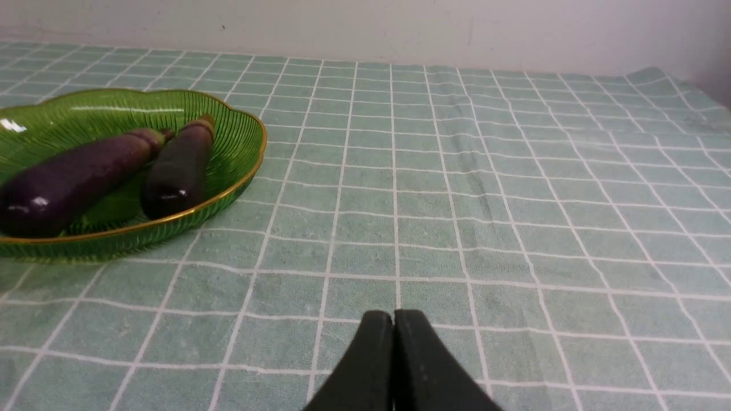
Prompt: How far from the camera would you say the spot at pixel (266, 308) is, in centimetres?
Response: around 32.3 centimetres

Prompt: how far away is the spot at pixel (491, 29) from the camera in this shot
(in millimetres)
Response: around 721 millimetres

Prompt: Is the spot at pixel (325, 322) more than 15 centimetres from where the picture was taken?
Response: yes

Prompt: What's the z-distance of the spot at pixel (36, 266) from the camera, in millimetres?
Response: around 339 millimetres

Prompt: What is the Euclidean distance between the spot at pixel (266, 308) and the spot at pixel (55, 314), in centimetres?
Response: around 12.0 centimetres

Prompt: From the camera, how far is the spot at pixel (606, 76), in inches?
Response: around 29.7 inches

